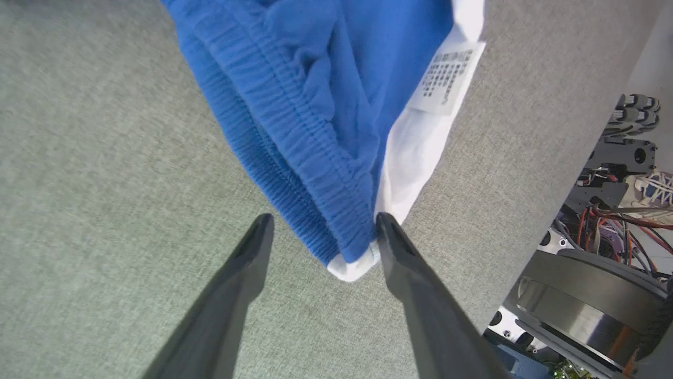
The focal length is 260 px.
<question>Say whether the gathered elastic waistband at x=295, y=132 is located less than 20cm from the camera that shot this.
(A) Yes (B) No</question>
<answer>(A) Yes</answer>
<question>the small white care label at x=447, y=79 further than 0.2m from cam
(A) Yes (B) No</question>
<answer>(B) No</answer>
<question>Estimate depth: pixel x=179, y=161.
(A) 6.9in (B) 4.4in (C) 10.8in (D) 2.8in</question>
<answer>(B) 4.4in</answer>
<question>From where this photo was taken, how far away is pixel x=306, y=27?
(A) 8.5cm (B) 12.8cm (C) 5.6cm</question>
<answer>(A) 8.5cm</answer>
